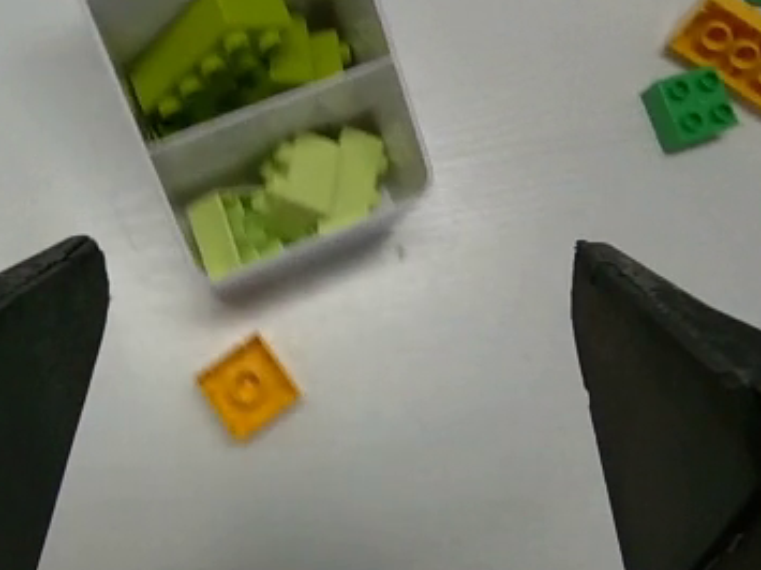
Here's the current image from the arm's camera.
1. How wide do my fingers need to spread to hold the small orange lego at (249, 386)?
3.2 centimeters.
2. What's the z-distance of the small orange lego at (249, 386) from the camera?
34.0 centimeters.
